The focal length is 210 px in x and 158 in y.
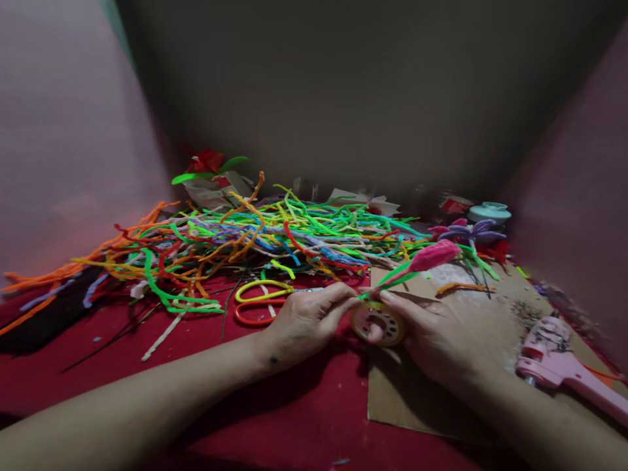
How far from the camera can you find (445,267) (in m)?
0.358

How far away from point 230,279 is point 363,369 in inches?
9.77

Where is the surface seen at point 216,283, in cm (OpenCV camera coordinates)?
(-15.6, 10.2, 34.5)

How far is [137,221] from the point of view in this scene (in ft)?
1.513

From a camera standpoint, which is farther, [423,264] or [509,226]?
[509,226]

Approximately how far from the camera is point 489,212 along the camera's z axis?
378mm

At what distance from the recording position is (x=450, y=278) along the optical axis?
33.3 centimetres

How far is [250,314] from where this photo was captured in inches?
11.42

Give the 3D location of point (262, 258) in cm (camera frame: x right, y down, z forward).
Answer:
(-9.2, 5.6, 38.5)

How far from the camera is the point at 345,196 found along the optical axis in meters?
0.482

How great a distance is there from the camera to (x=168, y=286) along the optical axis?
1.085ft

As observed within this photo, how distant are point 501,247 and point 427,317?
338mm

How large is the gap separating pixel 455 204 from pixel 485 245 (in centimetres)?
12.1

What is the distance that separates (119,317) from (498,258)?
620 millimetres

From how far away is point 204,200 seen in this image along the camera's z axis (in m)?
0.532

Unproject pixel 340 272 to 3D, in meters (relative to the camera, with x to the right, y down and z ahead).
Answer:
(0.048, 0.086, 0.363)

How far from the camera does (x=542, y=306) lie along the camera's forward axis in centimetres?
28.4

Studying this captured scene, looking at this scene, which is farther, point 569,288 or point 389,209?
point 389,209

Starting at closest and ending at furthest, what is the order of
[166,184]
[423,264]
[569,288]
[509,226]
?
[423,264] < [569,288] < [509,226] < [166,184]

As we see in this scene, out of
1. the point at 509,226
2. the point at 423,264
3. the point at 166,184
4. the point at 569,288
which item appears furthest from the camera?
the point at 166,184

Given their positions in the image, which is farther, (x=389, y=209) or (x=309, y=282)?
(x=389, y=209)

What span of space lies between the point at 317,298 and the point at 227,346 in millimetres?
100

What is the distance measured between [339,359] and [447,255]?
0.633ft
